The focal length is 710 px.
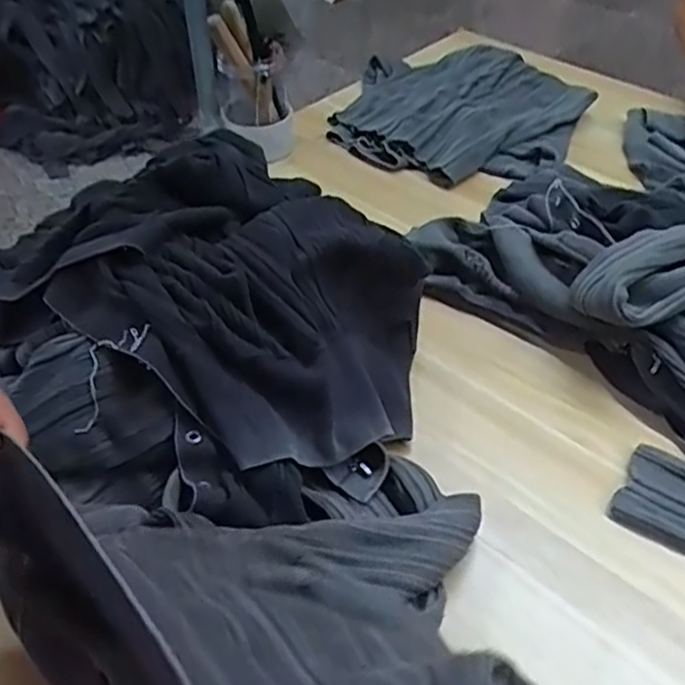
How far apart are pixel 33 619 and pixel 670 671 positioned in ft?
1.205

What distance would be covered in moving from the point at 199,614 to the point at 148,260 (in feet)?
0.813

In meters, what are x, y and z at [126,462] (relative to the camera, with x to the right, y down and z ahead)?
(-0.139, 0.077, 0.457)

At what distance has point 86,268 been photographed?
0.488 metres

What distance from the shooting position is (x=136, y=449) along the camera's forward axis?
45.4 centimetres

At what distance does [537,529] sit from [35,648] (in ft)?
1.072

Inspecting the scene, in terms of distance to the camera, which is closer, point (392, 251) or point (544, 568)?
point (544, 568)

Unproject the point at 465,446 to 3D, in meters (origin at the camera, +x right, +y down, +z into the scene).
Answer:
(0.094, 0.080, 0.541)

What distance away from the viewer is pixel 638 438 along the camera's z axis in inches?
20.55

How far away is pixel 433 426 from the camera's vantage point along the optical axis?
0.548m

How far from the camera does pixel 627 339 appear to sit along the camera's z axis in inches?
21.80

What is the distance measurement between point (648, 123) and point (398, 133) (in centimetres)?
29.3

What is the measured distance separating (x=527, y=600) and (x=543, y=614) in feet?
0.040

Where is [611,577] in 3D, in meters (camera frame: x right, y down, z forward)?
(0.176, 0.154, 0.464)

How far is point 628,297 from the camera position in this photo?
0.528 m

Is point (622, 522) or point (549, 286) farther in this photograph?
point (549, 286)

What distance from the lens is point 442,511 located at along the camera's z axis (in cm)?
45.0

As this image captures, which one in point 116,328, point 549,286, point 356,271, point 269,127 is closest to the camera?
point 116,328

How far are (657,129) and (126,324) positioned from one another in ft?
2.199

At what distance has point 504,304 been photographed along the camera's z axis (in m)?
0.629

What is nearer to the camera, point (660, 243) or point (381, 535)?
point (381, 535)

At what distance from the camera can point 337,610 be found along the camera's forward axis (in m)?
0.367

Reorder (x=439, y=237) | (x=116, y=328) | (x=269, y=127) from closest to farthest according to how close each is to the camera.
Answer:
(x=116, y=328) → (x=439, y=237) → (x=269, y=127)
